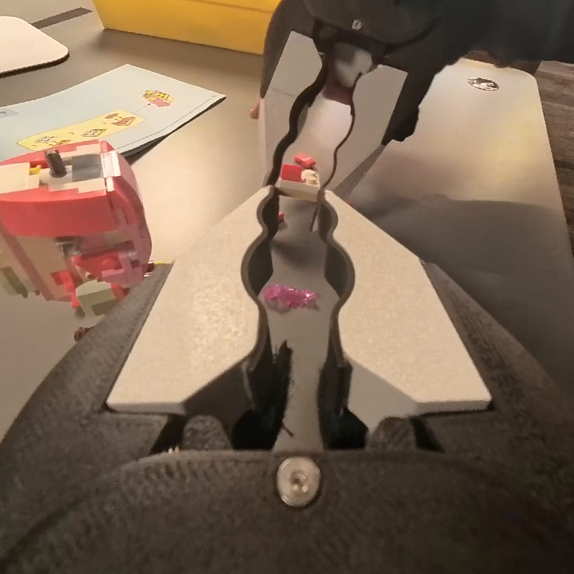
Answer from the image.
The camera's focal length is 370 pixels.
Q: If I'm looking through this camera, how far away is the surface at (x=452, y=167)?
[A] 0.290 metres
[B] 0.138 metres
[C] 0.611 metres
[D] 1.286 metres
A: A
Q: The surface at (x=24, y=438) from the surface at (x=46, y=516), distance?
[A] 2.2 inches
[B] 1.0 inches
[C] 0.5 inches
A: C
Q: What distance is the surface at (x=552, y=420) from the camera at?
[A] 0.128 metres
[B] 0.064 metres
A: B
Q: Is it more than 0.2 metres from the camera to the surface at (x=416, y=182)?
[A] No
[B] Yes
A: B
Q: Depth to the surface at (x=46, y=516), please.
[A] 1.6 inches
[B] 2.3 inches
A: B
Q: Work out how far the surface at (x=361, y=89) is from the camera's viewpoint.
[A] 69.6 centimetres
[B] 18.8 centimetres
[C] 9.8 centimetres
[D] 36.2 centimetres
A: B
